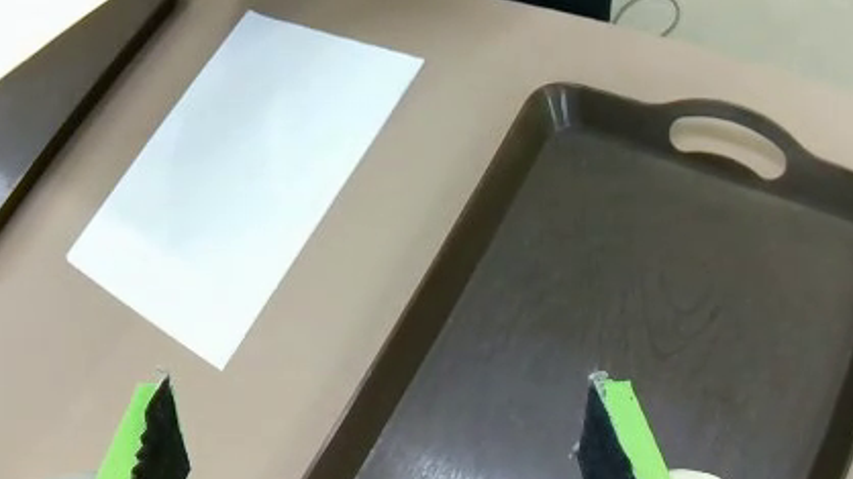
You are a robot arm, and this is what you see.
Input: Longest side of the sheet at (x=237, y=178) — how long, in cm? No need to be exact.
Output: 29 cm
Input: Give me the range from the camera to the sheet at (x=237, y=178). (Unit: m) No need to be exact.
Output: 0.60 m
